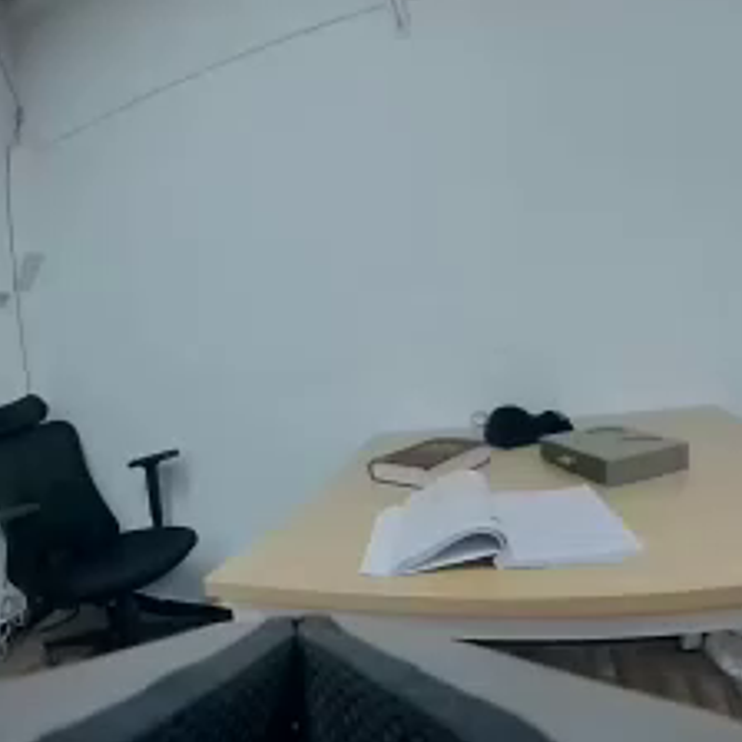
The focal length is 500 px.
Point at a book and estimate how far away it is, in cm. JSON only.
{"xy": [448, 525], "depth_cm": 61.4}
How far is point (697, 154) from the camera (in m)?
1.13
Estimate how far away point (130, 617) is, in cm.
153.9
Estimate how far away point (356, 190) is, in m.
1.50
